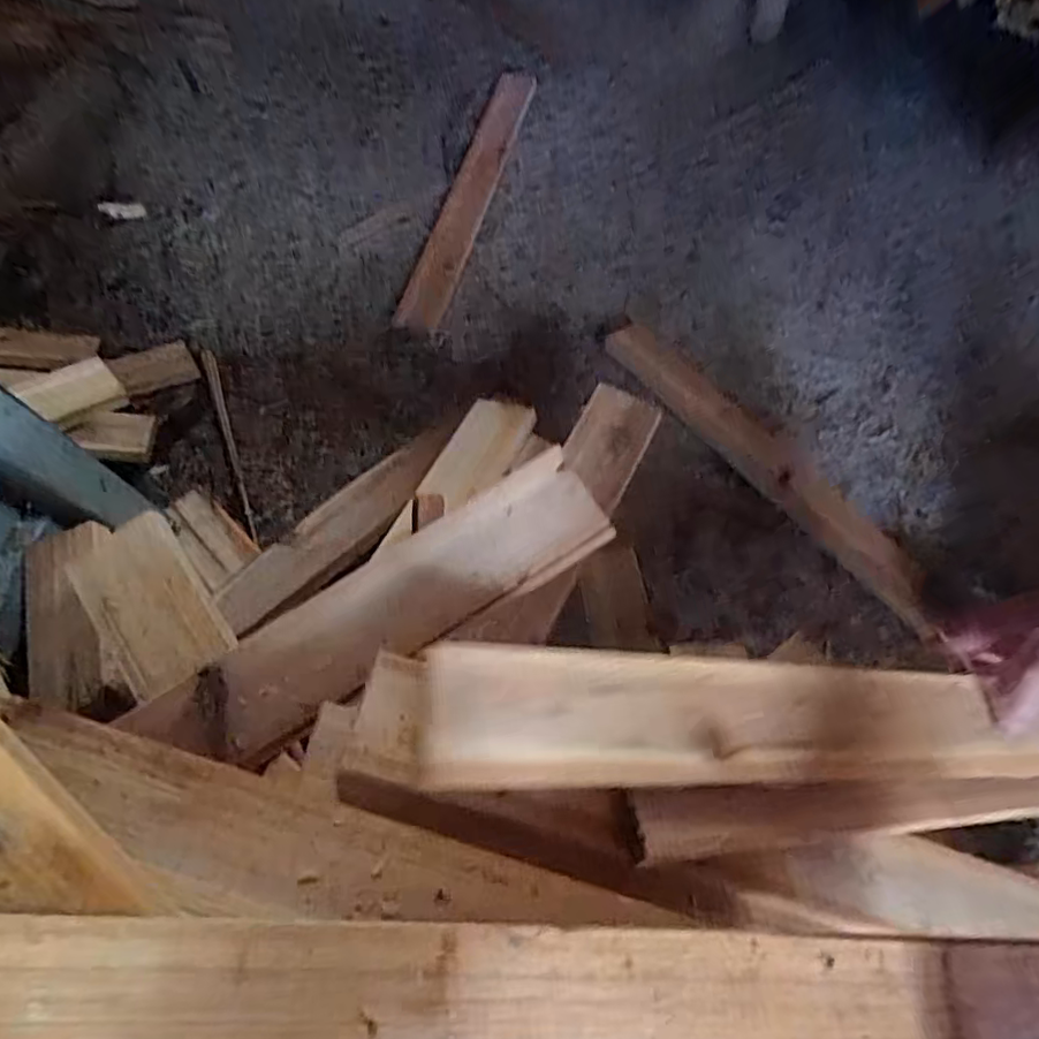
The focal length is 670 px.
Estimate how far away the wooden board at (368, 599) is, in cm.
36.7
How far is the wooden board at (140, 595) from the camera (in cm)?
40.7
